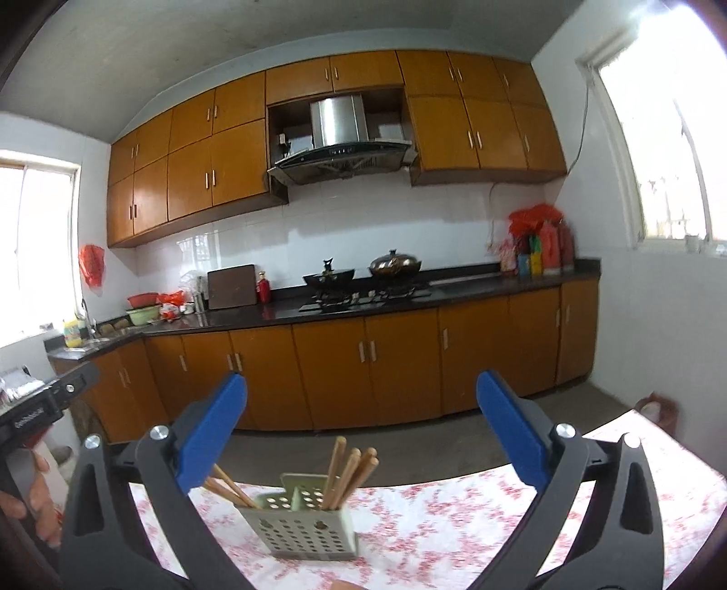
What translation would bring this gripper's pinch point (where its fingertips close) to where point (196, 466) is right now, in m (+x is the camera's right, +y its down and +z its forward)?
(-0.053, 0.017, -0.066)

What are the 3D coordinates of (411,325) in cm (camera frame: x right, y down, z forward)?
(25.1, 14.8, 140.2)

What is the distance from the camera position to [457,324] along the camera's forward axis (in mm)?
1396

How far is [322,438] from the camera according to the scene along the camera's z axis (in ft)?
4.973

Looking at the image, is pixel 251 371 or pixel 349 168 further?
pixel 349 168

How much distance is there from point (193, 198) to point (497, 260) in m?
2.188

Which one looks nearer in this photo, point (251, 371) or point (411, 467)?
point (411, 467)

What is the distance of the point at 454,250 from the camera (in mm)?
1902

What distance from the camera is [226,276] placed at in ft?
6.274

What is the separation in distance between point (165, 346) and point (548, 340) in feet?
7.864

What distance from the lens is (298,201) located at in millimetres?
1890

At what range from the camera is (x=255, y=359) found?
145.0cm

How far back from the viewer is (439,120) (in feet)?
4.695

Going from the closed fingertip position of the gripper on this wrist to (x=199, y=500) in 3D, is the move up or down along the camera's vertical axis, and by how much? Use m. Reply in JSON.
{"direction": "down", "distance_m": 0.353}

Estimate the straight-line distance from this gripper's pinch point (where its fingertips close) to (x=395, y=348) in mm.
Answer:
1326

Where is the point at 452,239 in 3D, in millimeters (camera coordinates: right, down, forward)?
(640, -404, 1892)

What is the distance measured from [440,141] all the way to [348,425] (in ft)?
5.841

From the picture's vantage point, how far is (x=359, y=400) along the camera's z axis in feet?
4.849

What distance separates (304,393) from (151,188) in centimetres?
184.0

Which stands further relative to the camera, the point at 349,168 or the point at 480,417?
the point at 349,168

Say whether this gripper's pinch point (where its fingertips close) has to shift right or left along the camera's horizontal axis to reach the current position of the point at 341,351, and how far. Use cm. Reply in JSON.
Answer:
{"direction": "left", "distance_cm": 10.7}

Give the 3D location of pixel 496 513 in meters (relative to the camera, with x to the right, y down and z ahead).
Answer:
(0.209, 0.340, 0.298)

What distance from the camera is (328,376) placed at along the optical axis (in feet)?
4.774

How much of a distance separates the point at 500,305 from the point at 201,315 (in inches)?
77.16

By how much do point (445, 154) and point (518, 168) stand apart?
20.24 inches
